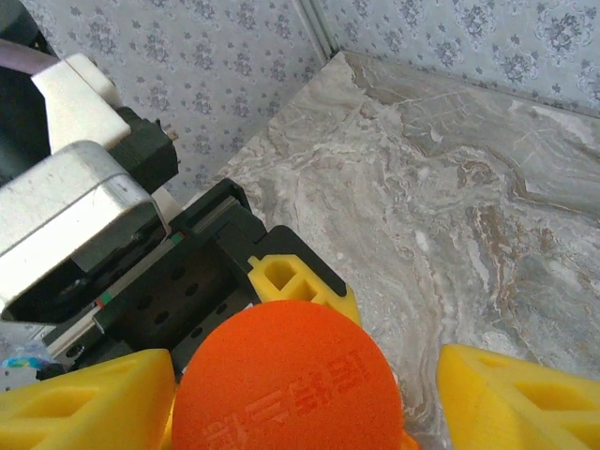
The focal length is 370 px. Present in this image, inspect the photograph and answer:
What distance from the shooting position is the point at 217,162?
2.705 ft

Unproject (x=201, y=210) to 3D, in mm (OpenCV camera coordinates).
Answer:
(-42, -6, 155)

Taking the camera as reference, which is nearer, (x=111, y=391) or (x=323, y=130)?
(x=111, y=391)

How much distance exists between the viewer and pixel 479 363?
0.255 feet

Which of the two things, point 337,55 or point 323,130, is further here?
point 337,55

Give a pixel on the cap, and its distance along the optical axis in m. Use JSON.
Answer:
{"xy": [286, 384], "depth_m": 0.080}

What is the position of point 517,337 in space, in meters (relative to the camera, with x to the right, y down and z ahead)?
(0.226, 0.116, 0.378)

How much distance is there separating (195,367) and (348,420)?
1.39 inches

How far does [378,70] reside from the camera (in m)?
0.697

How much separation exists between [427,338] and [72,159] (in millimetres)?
412

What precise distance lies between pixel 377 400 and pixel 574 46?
1.738 feet

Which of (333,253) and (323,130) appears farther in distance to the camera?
(323,130)

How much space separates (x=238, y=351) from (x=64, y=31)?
673mm

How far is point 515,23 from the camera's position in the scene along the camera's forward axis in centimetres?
46.3

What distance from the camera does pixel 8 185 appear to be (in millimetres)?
82

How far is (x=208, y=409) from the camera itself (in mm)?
78

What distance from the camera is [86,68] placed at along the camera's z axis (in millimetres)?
104

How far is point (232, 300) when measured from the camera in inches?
7.05
